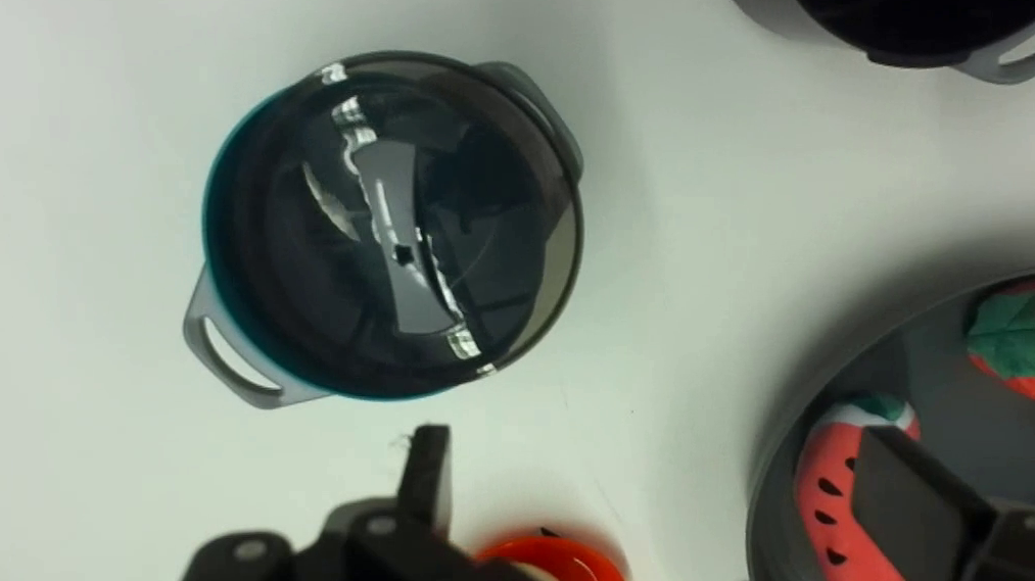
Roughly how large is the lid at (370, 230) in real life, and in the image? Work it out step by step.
Real span ≈ 12.3 cm
Opposite edges: (216, 279), (569, 169)
Apparent span = √((569 - 216)² + (279 - 169)²) = 370 px
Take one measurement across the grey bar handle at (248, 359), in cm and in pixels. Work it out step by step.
Real span ≈ 5.0 cm
Opposite edges: (190, 301), (292, 403)
Apparent span = √((292 - 190)² + (403 - 301)²) = 144 px
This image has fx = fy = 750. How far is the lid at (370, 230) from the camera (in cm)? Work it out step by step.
Distance = focal length × real span / apparent span = 750 × 12.3 / 370 = 24.9 cm
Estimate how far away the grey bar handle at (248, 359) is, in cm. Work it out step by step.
Distance = focal length × real span / apparent span = 750 × 5.0 / 144 = 26.0 cm
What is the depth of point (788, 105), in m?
0.313
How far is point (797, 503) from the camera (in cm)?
36.7
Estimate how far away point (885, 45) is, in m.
0.229
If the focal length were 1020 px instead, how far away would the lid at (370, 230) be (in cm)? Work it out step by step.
Distance = focal length × real span / apparent span = 1020 × 12.3 / 370 = 33.9 cm
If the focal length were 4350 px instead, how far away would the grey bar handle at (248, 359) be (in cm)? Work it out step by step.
Distance = focal length × real span / apparent span = 4350 × 5.0 / 144 = 151.0 cm
